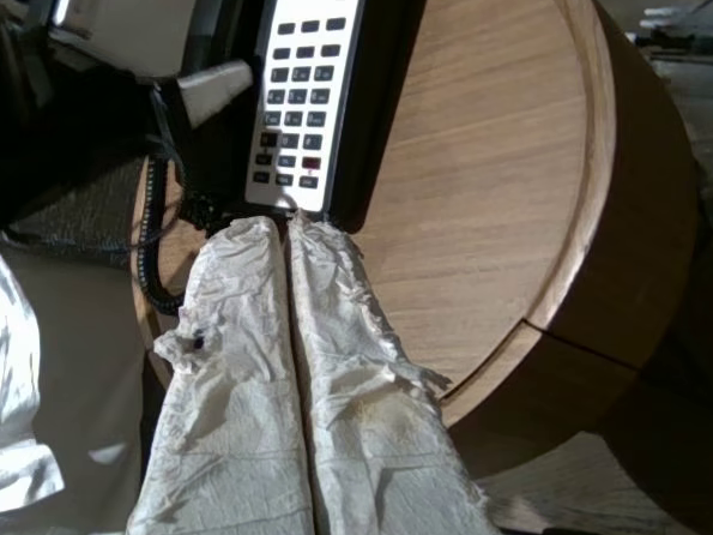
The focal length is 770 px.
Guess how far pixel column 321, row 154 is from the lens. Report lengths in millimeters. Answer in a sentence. The estimated depth of pixel column 321, row 154 from the camera is 500 mm.
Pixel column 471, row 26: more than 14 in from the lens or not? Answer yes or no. Yes
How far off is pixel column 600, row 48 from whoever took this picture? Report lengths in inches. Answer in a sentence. The z-distance from the camera to pixel column 600, row 48 is 17.2 in.
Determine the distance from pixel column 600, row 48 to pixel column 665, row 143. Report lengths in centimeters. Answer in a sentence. As the crow flies, pixel column 600, row 48 to pixel column 665, row 143 is 8.3 cm.
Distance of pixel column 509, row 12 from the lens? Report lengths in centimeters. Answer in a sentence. The z-distance from the camera to pixel column 509, row 12 is 47.5 cm.
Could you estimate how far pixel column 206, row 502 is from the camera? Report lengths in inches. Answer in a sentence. The camera is separated from pixel column 206, row 502 by 2.8 in.
